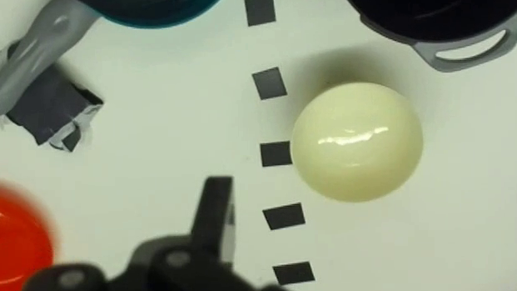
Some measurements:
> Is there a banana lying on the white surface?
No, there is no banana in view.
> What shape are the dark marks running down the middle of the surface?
They are roughly rectangular.
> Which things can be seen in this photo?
There is a pale yellow bowl, part of a teal pan with a grey handle, part of a black pot, a blurry red-orange round object, a dark grey object, a row of dark marks and part of a black gripper.
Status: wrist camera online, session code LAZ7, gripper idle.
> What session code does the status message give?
The session code is LAZ7.
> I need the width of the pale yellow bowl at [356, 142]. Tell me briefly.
Maybe 83 millimetres.
